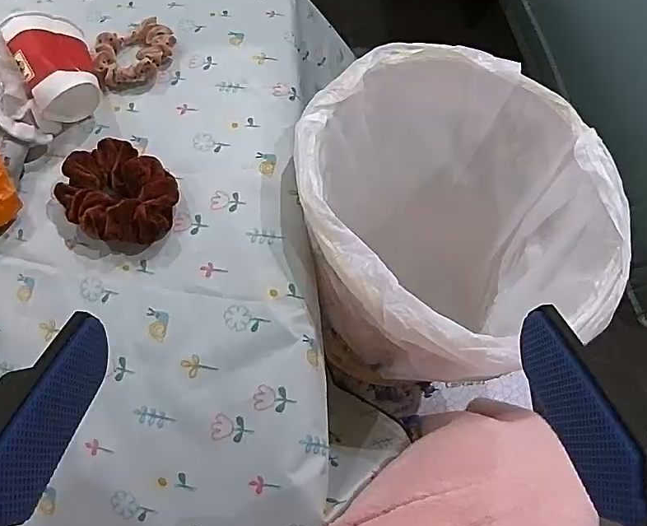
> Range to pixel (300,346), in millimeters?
About 305 mm from the camera.
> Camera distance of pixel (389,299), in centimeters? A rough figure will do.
29 cm or so.
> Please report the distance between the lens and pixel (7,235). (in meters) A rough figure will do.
The depth is 0.31 m.
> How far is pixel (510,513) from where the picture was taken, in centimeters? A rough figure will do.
Close to 22 cm.
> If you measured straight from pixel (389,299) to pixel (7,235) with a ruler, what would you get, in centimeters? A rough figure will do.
Straight line: 26 cm.
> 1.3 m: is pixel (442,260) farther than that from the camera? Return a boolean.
False
